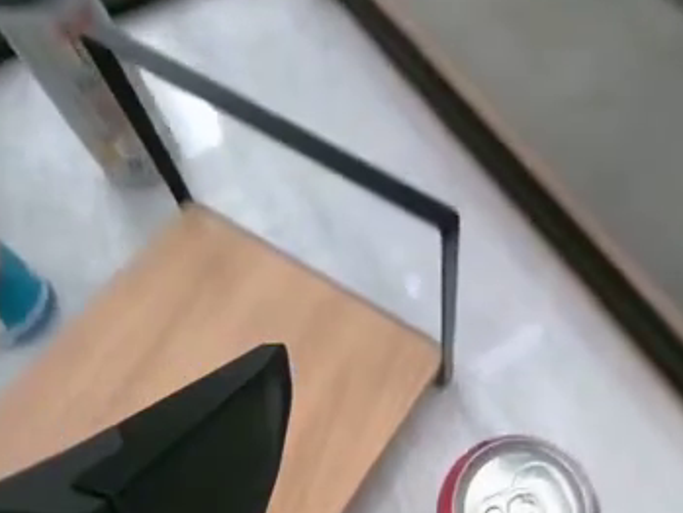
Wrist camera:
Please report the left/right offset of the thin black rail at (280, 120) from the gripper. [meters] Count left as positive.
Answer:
0.076
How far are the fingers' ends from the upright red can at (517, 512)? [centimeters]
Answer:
15.5
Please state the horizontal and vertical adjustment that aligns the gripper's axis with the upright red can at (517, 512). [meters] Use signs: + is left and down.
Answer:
[-0.021, 0.116]
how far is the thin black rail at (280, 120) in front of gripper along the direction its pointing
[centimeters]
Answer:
17.6
